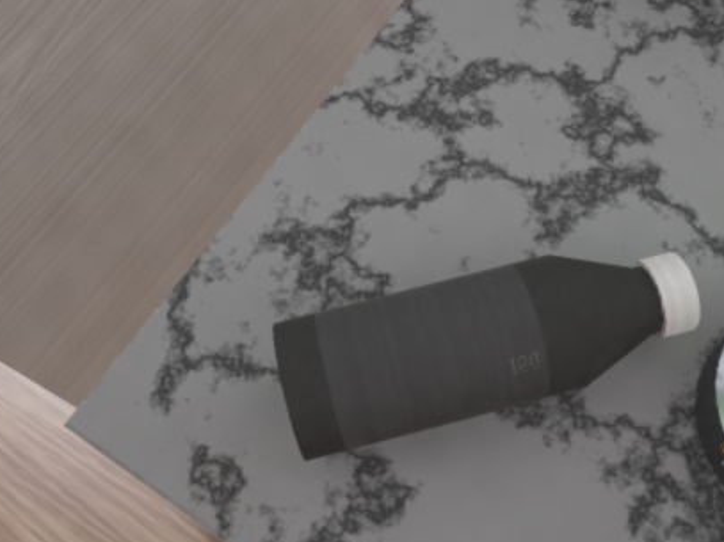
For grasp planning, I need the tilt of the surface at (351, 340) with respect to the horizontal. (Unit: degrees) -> about 11 deg
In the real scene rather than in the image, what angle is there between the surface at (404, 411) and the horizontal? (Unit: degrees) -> about 57 deg
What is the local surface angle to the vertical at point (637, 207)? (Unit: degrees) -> about 90 deg
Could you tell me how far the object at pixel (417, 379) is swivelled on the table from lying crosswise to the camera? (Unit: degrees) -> about 13 deg
